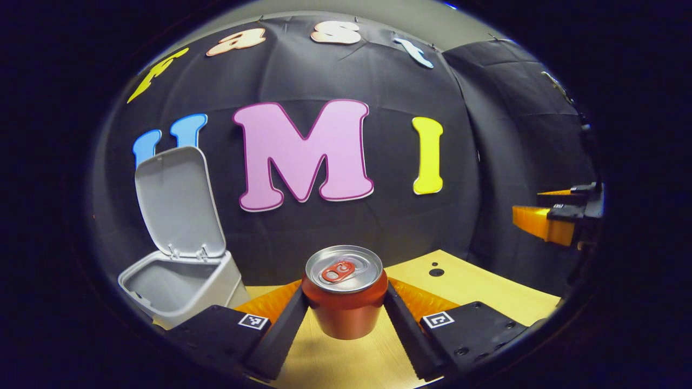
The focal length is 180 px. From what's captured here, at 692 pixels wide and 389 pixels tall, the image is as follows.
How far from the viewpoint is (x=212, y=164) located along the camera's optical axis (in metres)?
0.34

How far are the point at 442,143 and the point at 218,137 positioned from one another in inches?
27.98

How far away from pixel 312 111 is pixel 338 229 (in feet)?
1.25

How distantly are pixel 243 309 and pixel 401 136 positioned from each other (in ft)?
1.81

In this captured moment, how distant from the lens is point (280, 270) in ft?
1.62

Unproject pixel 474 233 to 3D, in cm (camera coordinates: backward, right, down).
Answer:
(-73.3, 69.3, 20.5)

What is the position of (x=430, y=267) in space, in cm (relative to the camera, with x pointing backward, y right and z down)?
(-56.3, 32.5, 29.7)

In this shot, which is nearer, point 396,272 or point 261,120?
point 261,120

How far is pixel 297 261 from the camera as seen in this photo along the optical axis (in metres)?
0.50

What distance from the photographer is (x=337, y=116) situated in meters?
0.41

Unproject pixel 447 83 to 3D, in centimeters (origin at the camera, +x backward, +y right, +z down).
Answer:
(-47.6, 43.4, -56.6)

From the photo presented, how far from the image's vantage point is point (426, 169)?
21.07 inches

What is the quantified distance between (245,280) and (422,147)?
2.606 feet

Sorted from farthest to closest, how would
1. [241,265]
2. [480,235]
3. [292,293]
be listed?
[480,235]
[241,265]
[292,293]

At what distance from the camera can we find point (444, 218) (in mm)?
634

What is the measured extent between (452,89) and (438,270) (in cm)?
85.1

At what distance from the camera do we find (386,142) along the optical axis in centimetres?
46.7

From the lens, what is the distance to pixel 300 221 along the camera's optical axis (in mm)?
461

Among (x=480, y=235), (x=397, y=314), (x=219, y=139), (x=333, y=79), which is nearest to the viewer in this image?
(x=397, y=314)

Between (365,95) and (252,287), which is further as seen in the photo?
(252,287)

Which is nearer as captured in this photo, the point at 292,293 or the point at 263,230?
the point at 292,293

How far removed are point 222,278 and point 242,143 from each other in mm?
355

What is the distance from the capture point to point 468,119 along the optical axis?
546mm
